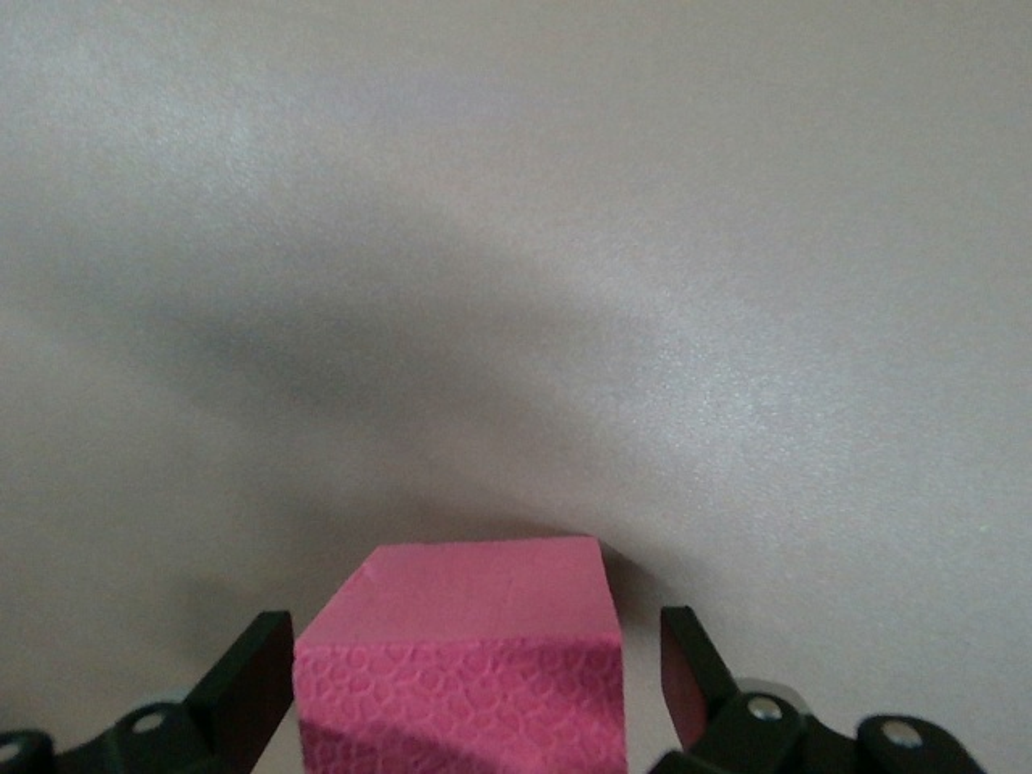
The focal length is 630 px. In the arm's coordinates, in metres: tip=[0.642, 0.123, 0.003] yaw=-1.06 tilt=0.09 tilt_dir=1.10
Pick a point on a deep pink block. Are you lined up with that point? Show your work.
Deep pink block: at (460, 678)
Spot straight below the gripper: (478, 616)
Gap right in the image ≈ 0.003 m
Gap up in the image ≈ 0.011 m (measured parallel to the ground, though from here the point appears below the landing spot)
Image right, in the arm's axes = (cos(yaw), sin(yaw)) = (cos(-1.06), sin(-1.06)) = (0.489, -0.872)
Image up, in the arm's axes = (-sin(yaw), cos(yaw)) = (0.872, 0.489)
Move = gap right × image right + gap up × image up = 0.003 × (0.489, -0.872) + 0.011 × (0.872, 0.489) = (0.011, 0.003) m
New position = tip + move = (0.642, 0.123) + (0.011, 0.003) = (0.653, 0.126) m
Length of the move = √(0.011² + 0.003²) = 0.011 m
Lined up (within 0.02 m)? 0.011 < 0.02, so yes
